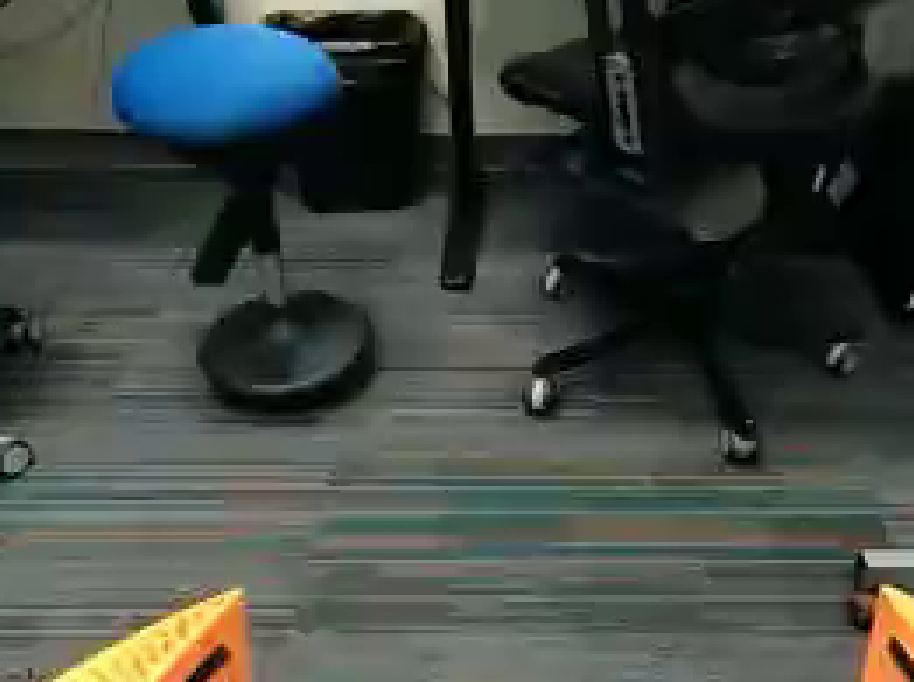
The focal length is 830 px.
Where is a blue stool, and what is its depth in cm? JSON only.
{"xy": [229, 92], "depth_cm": 112.4}
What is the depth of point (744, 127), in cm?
114.7
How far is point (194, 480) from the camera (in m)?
1.380
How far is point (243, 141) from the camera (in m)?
1.136
